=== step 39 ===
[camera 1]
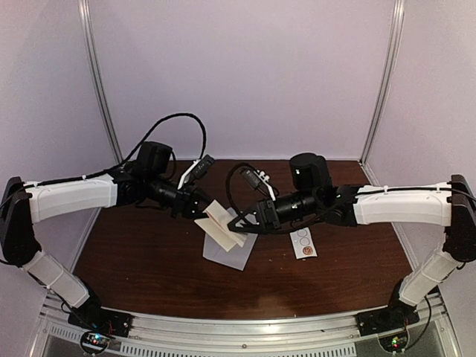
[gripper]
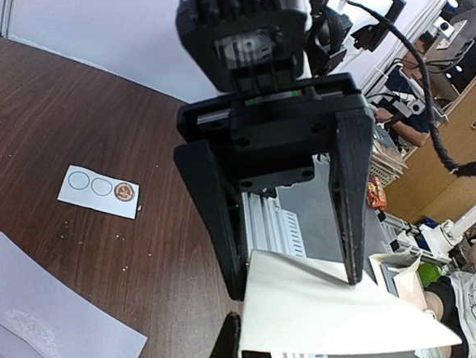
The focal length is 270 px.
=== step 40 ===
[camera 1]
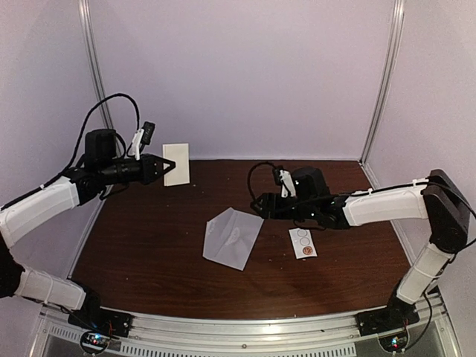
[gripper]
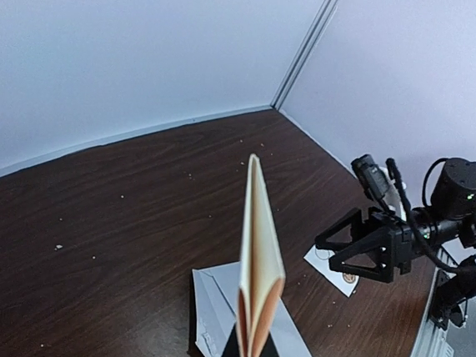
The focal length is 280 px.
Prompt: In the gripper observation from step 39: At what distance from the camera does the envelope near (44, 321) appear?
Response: 0.211 m

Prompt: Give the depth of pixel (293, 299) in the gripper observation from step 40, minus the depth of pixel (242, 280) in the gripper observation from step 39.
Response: 0.289 m

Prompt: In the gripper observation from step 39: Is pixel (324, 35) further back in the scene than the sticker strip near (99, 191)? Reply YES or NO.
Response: NO

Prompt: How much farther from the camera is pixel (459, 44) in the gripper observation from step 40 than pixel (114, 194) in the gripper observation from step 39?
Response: 0.144 m

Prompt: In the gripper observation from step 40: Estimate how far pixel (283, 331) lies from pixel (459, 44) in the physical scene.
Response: 0.787 m

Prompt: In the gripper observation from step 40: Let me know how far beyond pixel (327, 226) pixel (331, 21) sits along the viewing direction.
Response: 0.165 m

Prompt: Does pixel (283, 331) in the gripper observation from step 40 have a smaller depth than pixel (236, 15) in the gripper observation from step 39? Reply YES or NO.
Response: NO

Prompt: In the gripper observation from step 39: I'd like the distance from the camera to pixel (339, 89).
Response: 0.134 m

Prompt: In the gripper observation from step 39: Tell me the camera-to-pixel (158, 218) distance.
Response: 0.390 m

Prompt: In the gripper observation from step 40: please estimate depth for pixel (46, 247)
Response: 0.326 m

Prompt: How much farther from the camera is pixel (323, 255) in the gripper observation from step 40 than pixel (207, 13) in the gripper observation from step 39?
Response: 0.441 m

